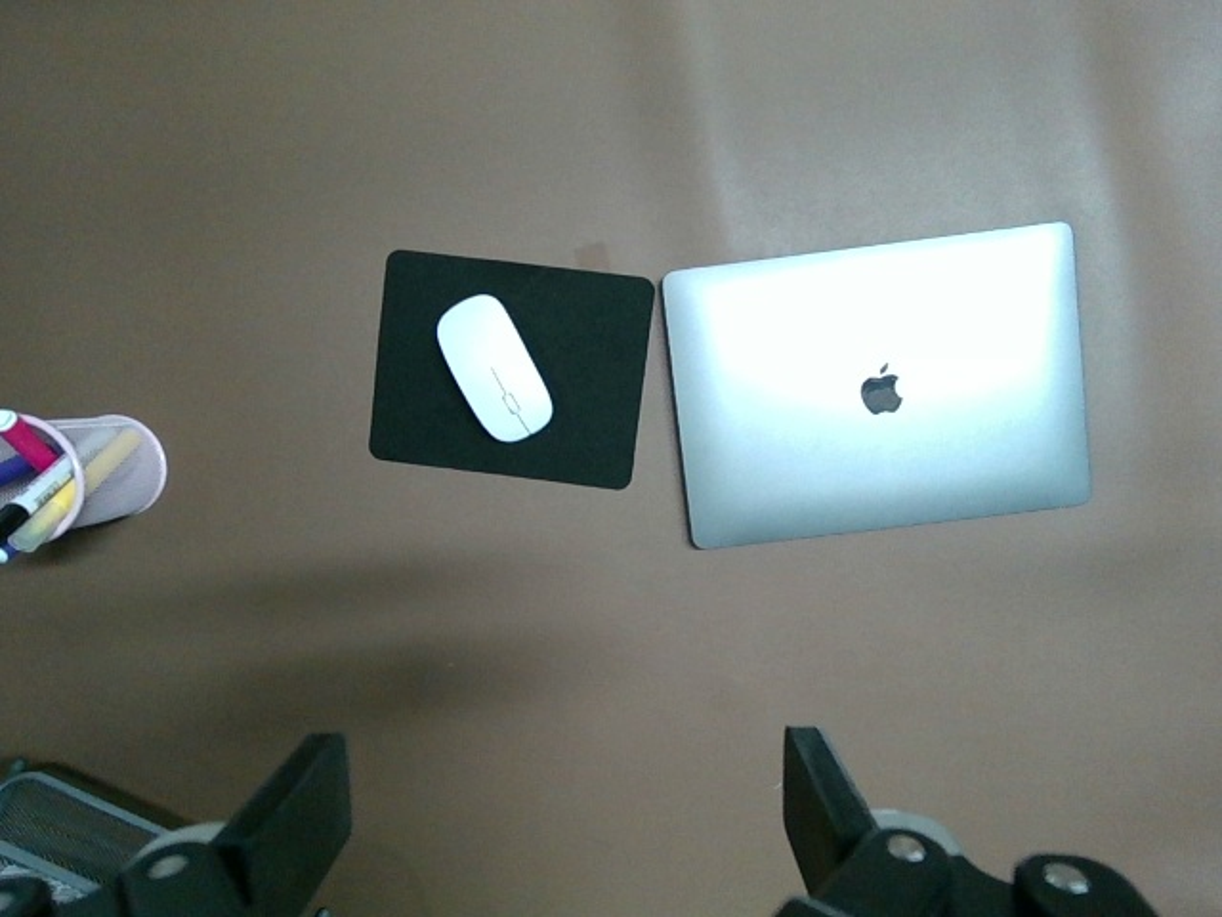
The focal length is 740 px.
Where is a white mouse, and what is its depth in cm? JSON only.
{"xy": [485, 354], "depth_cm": 54.5}
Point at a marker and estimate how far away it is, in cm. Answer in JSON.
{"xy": [20, 434], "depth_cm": 48.8}
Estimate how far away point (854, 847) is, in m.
0.110
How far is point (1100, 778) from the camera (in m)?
0.577
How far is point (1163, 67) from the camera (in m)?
0.530
